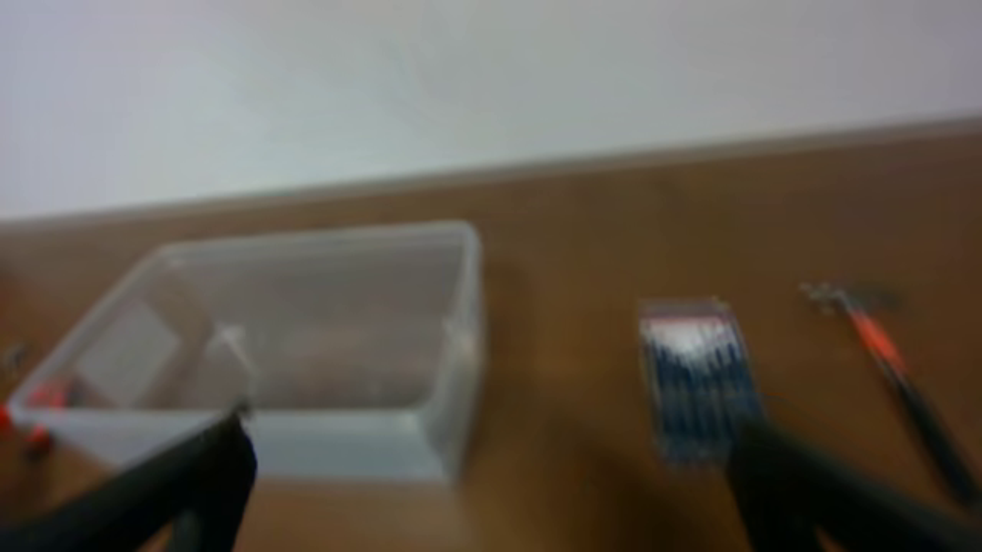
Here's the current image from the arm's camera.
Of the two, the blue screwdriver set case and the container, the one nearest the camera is the blue screwdriver set case.
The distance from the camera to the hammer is 0.350 m.
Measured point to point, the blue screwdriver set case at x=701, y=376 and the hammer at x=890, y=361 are 0.130 m apart.
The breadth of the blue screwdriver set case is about 0.075 m.
